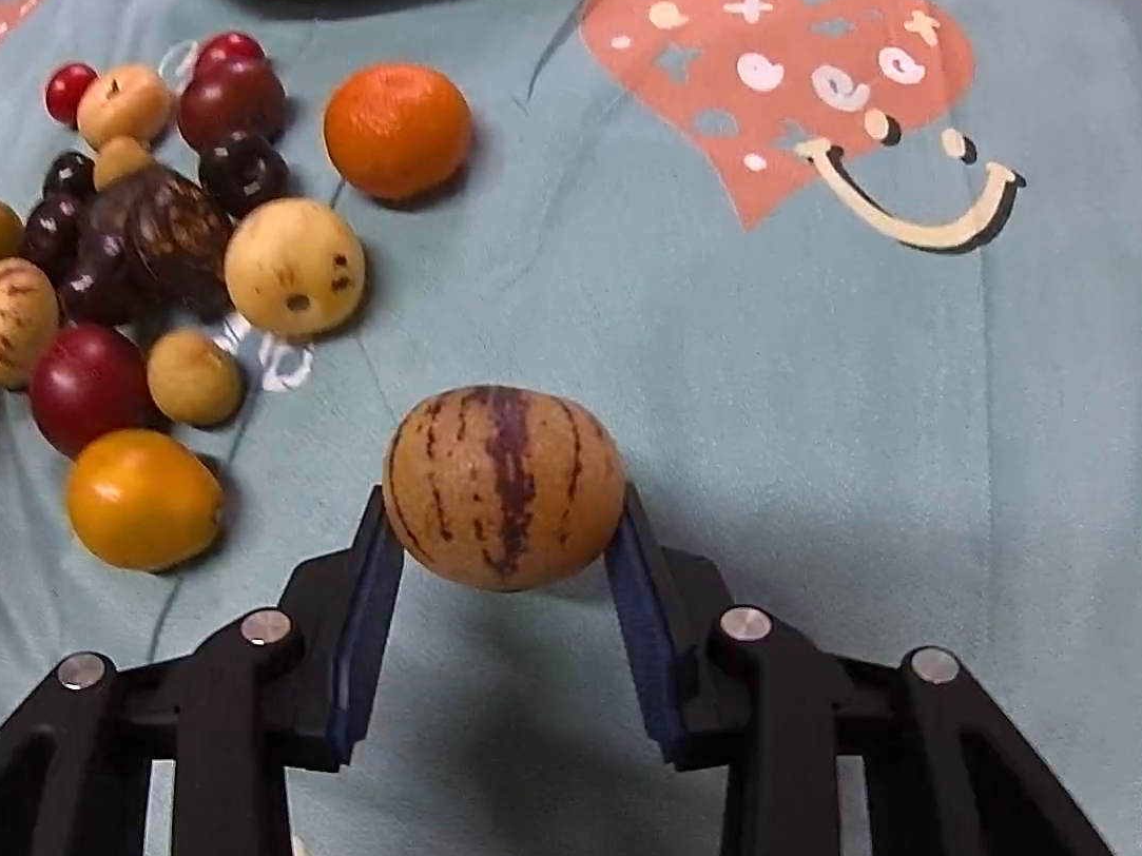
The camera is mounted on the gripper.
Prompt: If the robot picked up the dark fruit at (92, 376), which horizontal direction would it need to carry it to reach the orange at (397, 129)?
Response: Right

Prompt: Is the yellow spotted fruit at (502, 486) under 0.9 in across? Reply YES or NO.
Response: NO

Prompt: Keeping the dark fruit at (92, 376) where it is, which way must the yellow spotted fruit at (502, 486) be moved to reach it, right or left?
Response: Left

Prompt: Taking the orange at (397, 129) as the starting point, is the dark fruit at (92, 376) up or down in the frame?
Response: Down

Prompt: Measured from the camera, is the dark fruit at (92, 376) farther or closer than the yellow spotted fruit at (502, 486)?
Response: Farther

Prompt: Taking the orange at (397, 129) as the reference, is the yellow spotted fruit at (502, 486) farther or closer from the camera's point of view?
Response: Closer

